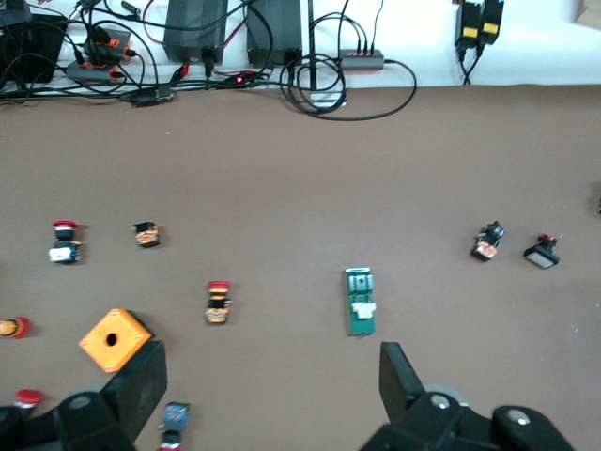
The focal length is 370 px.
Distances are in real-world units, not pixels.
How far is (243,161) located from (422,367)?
1.736 ft

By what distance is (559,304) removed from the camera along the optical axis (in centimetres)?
69.2

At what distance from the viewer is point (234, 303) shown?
68.2 centimetres

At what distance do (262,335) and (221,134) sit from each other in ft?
1.38

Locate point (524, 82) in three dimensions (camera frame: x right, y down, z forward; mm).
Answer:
(513, -342, 835)

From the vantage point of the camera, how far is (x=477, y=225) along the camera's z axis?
28.76 inches

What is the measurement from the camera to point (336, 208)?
735 mm

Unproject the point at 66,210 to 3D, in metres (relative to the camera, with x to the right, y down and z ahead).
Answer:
(-0.475, -0.038, 0.723)

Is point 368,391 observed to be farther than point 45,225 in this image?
No

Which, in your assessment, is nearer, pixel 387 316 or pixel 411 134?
pixel 387 316

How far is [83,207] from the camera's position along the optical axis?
72.5 cm

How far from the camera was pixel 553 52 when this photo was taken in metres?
0.86

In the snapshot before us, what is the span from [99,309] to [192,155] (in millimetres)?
350

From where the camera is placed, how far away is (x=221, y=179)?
746 mm

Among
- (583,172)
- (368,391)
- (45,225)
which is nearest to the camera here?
(368,391)

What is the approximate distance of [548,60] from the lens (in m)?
0.85

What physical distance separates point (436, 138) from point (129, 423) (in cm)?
78.9

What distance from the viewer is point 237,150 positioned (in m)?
0.76

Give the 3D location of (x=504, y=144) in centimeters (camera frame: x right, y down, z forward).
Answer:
(43.5, -18.4, 78.0)

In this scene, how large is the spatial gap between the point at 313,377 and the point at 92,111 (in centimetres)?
71.6

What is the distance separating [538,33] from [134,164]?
0.99 meters

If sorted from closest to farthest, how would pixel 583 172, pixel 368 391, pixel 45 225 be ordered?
pixel 368 391 < pixel 45 225 < pixel 583 172
